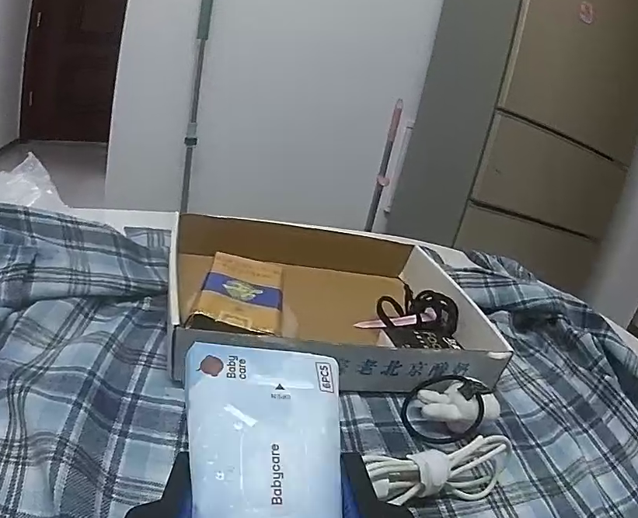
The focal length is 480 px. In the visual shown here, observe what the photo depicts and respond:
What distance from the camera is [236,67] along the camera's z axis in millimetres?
1369

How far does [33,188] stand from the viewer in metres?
0.384

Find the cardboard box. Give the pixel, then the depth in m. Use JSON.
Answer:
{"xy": [456, 355], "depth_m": 0.311}

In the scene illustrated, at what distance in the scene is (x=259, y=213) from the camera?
157.3 centimetres

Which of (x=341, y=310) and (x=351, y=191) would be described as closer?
(x=341, y=310)

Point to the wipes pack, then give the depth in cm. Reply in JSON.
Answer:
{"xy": [263, 502], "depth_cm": 9.2}

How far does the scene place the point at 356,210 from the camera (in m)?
1.653

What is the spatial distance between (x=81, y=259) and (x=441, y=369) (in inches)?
10.83

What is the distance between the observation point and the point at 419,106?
5.030 ft

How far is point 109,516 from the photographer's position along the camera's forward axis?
0.172 meters

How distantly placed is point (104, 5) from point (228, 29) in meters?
2.799

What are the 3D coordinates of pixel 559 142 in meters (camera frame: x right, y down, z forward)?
(0.642, -0.332, 1.141)

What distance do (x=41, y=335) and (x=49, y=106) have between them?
4090 mm

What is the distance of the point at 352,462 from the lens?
107mm

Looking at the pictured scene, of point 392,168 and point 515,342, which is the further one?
point 392,168

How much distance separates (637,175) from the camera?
1.425m

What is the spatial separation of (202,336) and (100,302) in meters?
0.115

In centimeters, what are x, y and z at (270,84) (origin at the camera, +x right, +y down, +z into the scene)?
(-13.9, -54.8, 141.5)

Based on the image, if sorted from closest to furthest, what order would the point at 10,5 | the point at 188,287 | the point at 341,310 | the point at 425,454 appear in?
1. the point at 425,454
2. the point at 188,287
3. the point at 341,310
4. the point at 10,5
